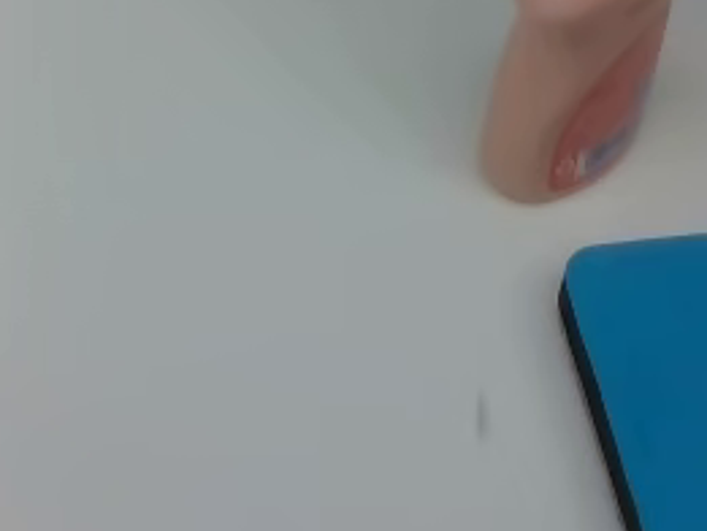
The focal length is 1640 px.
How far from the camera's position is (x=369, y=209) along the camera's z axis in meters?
0.463

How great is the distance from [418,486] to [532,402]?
0.129ft

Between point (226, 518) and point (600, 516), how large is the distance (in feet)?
0.301

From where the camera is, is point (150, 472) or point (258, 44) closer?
point (150, 472)

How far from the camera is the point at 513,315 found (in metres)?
0.445

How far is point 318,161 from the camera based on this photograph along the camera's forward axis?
0.471 m

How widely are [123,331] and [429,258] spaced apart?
8.6 centimetres

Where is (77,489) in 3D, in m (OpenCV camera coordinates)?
(-0.068, 0.054, 0.408)

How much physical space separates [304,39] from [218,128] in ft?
0.146

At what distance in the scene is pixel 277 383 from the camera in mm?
428

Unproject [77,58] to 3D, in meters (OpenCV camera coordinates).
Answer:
(-0.083, -0.062, 0.488)

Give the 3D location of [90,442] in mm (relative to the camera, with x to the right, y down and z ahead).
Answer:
(-66, 44, 415)

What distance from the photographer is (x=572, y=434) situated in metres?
0.425

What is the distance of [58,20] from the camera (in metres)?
0.496

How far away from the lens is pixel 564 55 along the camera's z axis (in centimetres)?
42.1

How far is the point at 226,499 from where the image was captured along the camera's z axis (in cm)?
40.9

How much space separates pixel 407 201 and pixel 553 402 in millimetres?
73

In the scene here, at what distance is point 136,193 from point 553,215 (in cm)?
11.8

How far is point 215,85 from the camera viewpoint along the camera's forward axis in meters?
0.485
